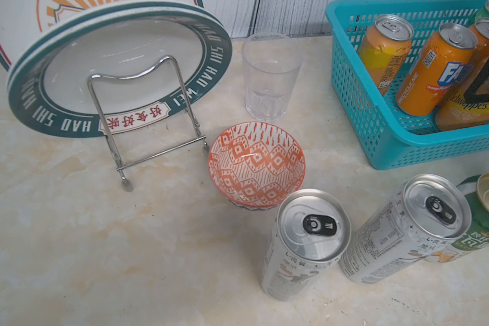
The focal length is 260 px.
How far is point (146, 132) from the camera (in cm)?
37.7
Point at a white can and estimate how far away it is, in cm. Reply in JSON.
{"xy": [426, 217], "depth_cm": 20.0}
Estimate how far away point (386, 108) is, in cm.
30.2
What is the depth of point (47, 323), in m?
0.26
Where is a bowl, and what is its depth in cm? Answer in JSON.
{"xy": [255, 162], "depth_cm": 35.8}
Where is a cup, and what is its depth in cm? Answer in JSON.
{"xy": [271, 80], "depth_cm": 33.9}
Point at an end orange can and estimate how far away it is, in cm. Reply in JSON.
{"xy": [444, 56], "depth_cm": 35.4}
